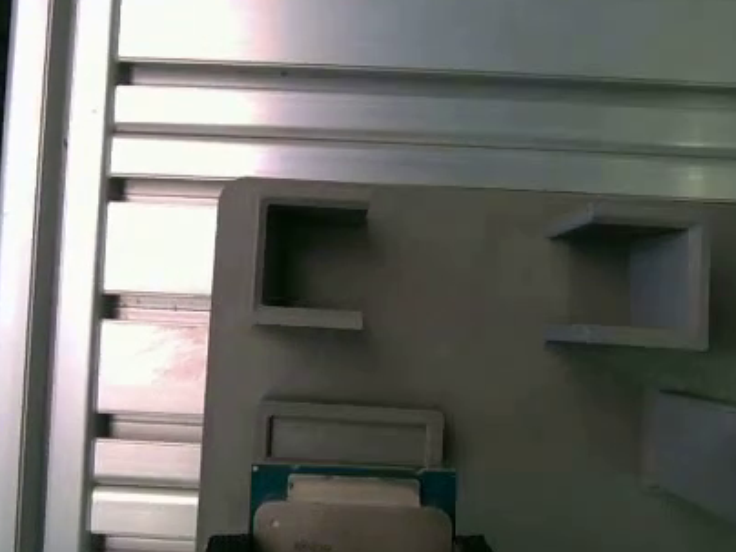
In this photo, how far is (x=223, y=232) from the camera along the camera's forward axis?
235 millimetres

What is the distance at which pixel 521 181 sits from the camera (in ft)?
0.815

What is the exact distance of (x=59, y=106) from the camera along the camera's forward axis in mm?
241

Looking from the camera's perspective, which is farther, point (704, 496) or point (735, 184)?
point (735, 184)

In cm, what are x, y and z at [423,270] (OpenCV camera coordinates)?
(1.8, -0.2, 23.8)

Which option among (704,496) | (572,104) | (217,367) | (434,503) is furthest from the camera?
(572,104)

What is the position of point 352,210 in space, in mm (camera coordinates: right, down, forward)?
(-5, -19, 205)

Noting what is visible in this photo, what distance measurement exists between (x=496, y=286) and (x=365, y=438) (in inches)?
2.55

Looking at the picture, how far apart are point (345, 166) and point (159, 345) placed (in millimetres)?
87

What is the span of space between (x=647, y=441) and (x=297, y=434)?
0.112 metres

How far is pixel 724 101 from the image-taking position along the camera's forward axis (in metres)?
0.255

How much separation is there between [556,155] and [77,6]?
172 mm

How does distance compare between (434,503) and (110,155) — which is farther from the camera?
(110,155)

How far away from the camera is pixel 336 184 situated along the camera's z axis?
24.1 centimetres

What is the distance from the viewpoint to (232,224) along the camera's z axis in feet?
0.772

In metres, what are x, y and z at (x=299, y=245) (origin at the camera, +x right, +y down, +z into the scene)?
(-0.023, -0.010, 0.236)

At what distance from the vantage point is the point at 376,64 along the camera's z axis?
24.7cm

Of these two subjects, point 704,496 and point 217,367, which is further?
point 217,367

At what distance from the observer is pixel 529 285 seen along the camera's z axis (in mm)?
240

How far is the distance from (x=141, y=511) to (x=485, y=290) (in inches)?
5.30

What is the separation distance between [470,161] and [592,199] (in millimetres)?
42

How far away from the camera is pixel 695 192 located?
0.251 metres

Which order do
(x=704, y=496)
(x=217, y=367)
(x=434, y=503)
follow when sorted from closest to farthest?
1. (x=434, y=503)
2. (x=704, y=496)
3. (x=217, y=367)
